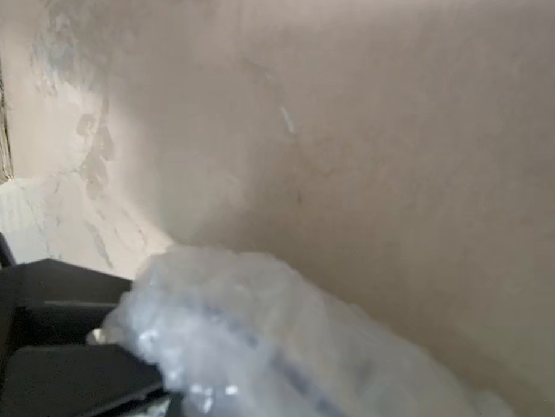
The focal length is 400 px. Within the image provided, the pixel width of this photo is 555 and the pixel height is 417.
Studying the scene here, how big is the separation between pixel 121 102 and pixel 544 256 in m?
0.176

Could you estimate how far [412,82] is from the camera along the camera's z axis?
0.107m

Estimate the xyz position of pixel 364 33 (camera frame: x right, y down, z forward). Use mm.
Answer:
(22, -44, 110)

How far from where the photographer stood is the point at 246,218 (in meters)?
0.158

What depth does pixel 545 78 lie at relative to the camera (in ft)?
0.300

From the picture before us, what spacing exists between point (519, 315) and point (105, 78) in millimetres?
192

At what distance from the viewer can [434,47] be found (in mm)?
102

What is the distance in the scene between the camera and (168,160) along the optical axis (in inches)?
7.16

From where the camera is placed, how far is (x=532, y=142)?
97 millimetres

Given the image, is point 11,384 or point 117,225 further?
point 117,225

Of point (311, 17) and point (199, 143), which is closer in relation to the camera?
point (311, 17)

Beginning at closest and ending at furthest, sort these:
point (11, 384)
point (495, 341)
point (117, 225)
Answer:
point (11, 384), point (495, 341), point (117, 225)

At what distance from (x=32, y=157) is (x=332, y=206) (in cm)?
28.7

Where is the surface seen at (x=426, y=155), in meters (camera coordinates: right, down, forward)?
(0.036, -0.013, 0.111)

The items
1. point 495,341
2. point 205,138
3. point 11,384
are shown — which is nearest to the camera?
point 11,384

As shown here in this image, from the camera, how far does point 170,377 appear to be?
93 mm

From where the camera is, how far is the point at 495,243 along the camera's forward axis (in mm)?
107

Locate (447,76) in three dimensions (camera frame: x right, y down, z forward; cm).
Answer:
(3.9, -2.9, 10.2)

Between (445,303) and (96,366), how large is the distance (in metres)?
0.093

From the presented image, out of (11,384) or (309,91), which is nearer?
(11,384)

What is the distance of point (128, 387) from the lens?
103 millimetres

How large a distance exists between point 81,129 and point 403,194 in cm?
19.8

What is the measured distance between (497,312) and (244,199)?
0.082m
